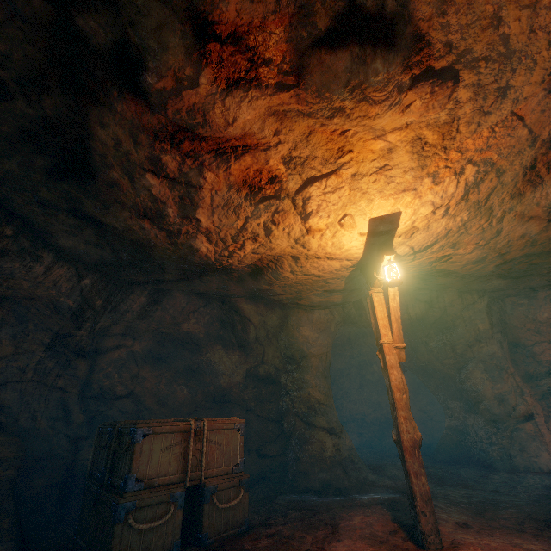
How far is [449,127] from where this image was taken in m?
3.75

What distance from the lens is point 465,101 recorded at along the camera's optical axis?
3.45 m

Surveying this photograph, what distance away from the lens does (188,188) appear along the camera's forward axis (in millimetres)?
4141

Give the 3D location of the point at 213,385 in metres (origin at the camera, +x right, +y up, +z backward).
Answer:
(-1.93, -3.45, -8.66)

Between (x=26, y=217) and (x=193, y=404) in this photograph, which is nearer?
(x=26, y=217)

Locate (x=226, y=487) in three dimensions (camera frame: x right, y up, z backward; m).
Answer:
(-0.84, -3.66, -4.75)

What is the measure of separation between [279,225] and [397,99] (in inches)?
92.4

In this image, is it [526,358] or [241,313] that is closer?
[241,313]

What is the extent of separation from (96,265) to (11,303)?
1.83m

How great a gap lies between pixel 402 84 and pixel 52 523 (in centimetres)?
910

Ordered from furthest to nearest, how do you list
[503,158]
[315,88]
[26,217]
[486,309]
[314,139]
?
[486,309]
[26,217]
[503,158]
[314,139]
[315,88]

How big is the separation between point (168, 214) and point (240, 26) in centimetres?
277

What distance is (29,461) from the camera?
5.88m

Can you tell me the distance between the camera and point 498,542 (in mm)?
3979

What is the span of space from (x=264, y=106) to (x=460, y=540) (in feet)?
21.5

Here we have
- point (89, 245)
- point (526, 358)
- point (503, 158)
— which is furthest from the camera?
point (526, 358)

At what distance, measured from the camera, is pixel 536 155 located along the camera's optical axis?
4473mm

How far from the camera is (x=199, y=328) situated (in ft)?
29.2

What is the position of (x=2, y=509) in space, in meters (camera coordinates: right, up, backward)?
(-4.31, -3.69, -4.34)

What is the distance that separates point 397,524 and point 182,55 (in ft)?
24.2

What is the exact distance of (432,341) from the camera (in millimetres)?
10359

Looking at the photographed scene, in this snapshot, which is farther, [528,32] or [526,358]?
[526,358]

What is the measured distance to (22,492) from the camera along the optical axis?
5418 mm
